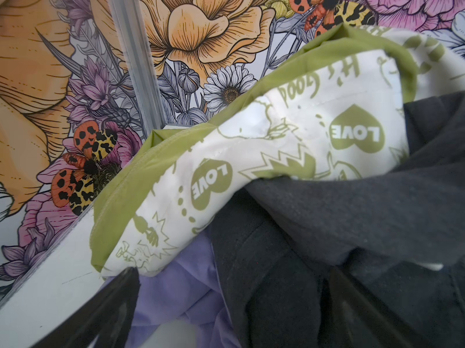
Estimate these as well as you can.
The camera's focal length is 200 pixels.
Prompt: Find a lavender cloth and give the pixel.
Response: (174, 295)

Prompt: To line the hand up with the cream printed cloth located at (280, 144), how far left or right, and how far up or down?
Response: right 0.023 m; up 0.054 m

